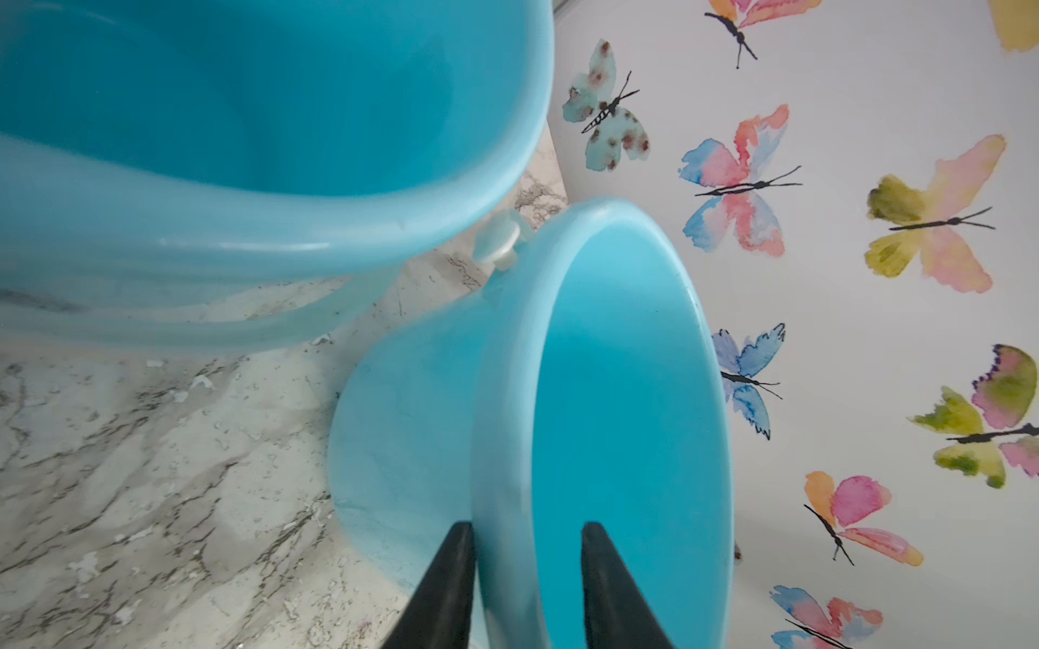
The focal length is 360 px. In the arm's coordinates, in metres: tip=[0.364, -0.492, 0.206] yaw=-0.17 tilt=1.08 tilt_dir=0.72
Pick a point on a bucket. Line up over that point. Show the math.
Bucket: pixel (171, 187)
Spot straight below the gripper: (288, 487)
Offset right in the image ≈ -0.079 m
Offset up in the image ≈ 0.054 m
Image right, in the arm's axes = (cos(yaw), sin(yaw)) = (cos(-0.17), sin(-0.17)) = (0.986, -0.169)
Image up, in the arm's axes = (-sin(yaw), cos(yaw)) = (0.169, 0.986)
Move = offset right * image right + offset up * image up = -0.079 * (0.986, -0.169) + 0.054 * (0.169, 0.986) = (-0.069, 0.067) m
New position = tip + move = (0.364, -0.492) + (-0.069, 0.067) = (0.295, -0.425) m
Distance to move = sqrt((-0.069)^2 + 0.067^2) = 0.096 m
Lined up before moving (within 0.02 m)? 0.096 >= 0.02, so no
